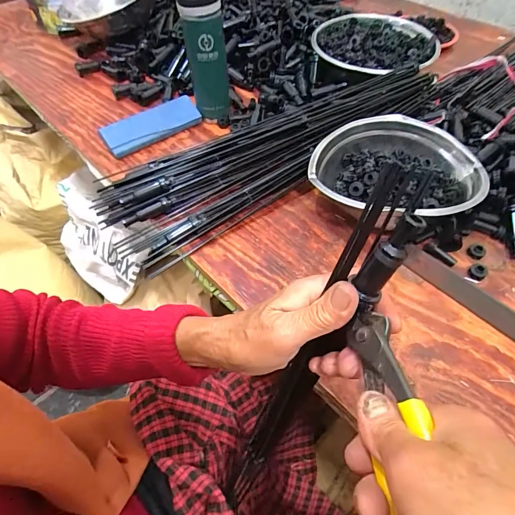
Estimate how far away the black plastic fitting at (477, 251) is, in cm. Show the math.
Edges: (466, 252), (486, 252)
True size ≈ 2.4 cm
Apparent size = 486 - 466 = 20 px
Focal length ≈ 350 px
Depth = focal length · true size / apparent size = 350 · 2.4 / 20 = 42.0 cm
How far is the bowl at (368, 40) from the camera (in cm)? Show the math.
Edges: (311, 42), (440, 46)
True size ≈ 23.3 cm
Apparent size = √((440 - 311)² + (46 - 42)²) = 129 px
Depth = focal length · true size / apparent size = 350 · 23.3 / 129 = 63.2 cm
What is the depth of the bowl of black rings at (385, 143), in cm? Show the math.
Edges: (307, 173), (487, 173)
True size ≈ 23.8 cm
Apparent size = 487 - 307 = 180 px
Depth = focal length · true size / apparent size = 350 · 23.8 / 180 = 46.3 cm
